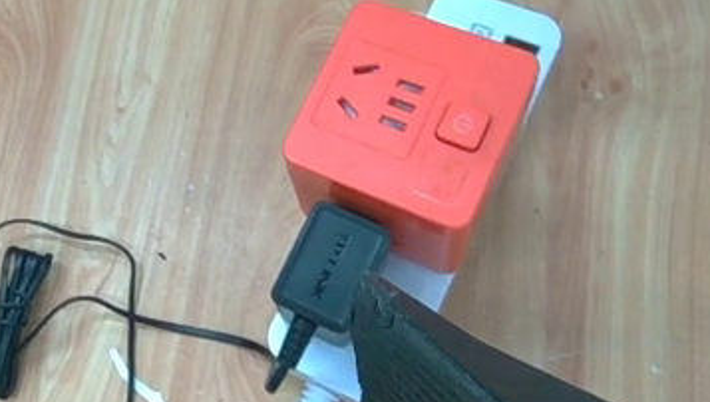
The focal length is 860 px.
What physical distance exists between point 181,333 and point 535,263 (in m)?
0.137

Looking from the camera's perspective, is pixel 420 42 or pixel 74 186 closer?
pixel 420 42

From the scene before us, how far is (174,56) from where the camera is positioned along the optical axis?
0.372 m

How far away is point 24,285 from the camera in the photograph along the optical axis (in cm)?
33.0

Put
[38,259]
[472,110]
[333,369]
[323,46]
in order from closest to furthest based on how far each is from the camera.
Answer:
[472,110] → [333,369] → [38,259] → [323,46]

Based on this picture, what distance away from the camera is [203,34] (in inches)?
14.76

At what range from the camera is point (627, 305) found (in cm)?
33.7

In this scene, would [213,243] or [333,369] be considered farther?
[213,243]

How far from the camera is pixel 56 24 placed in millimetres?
379

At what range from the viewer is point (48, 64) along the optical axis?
1.225 feet

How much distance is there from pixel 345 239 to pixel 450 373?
0.161 meters

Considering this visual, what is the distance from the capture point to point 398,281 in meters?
0.302

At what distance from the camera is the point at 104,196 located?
1.160 feet

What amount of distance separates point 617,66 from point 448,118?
5.22 inches

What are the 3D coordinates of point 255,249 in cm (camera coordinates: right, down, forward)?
(-4.1, 2.0, 34.6)

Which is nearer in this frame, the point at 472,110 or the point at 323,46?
the point at 472,110

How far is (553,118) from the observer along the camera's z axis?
35.9 centimetres

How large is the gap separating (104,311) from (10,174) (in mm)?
78

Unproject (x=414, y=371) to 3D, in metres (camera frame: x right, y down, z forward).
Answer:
(0.007, 0.022, 0.116)

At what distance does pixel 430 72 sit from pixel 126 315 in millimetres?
155

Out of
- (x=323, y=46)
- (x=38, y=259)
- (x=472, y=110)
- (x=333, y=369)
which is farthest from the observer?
(x=323, y=46)

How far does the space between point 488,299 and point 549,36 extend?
3.92 inches

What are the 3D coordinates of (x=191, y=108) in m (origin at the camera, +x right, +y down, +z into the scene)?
(-0.070, -0.040, 0.365)
